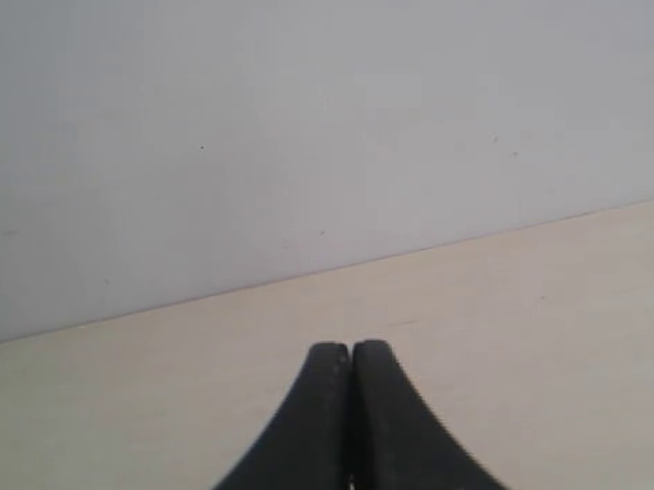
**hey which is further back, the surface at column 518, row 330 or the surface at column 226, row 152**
surface at column 226, row 152

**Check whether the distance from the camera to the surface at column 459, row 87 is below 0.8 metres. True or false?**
true

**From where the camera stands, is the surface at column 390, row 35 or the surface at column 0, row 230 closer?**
surface at column 390, row 35

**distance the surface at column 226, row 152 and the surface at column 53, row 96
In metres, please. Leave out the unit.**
0.169

